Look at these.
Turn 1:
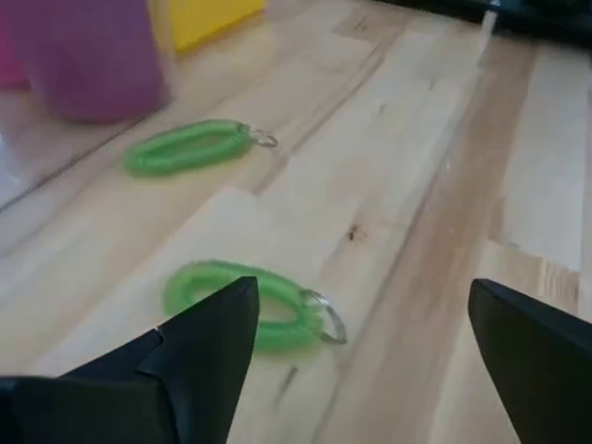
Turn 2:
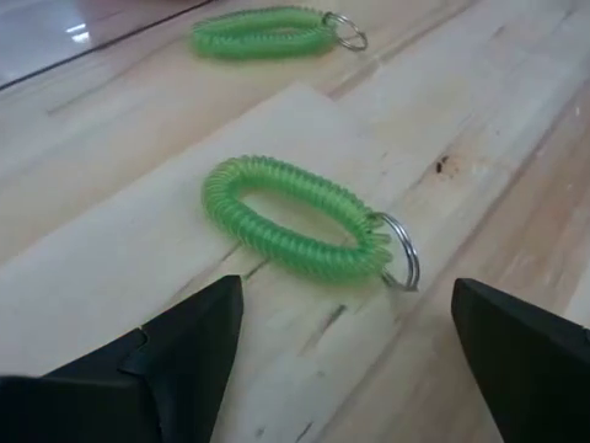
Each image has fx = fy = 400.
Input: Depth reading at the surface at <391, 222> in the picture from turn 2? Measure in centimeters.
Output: 13.0 cm
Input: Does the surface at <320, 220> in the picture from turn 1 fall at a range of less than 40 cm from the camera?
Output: yes
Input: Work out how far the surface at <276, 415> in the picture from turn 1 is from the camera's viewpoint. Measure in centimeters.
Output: 13.3 cm
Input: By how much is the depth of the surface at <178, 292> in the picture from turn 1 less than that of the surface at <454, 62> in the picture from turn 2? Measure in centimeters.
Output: 3.1 cm
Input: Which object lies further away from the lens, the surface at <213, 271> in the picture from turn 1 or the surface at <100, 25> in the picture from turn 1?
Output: the surface at <100, 25> in the picture from turn 1
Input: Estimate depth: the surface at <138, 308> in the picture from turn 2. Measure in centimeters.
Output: 11.1 cm
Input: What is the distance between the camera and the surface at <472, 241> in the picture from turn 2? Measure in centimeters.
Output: 12.8 cm
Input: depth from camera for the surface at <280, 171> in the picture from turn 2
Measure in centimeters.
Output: 13.0 cm
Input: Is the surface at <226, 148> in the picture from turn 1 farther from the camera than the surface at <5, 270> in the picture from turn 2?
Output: yes
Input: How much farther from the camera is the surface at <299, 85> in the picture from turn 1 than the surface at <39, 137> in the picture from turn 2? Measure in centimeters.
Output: 14.0 cm
